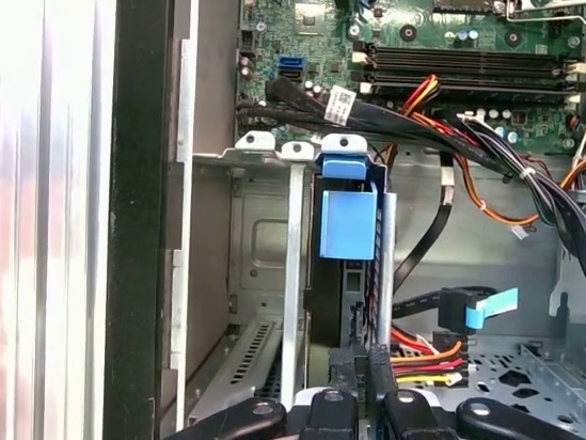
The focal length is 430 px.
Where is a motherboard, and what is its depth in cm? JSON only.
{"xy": [367, 12], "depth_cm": 30.1}
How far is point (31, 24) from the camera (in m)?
0.319
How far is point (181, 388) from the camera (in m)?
0.156
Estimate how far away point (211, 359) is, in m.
0.252
